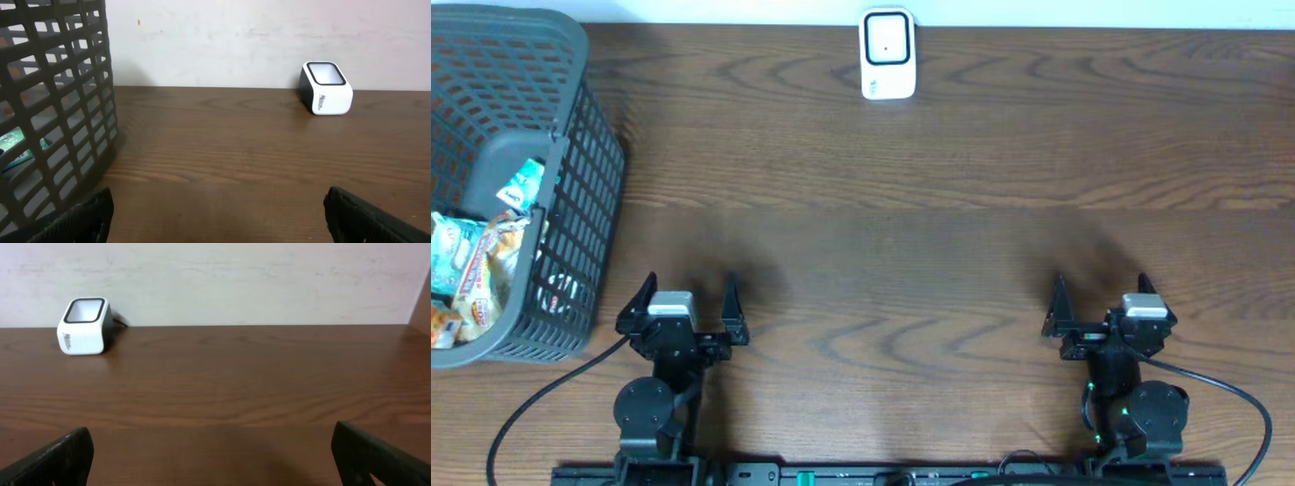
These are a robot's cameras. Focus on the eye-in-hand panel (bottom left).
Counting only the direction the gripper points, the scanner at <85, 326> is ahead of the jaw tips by 371mm.
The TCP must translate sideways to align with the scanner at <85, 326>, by 243mm left.
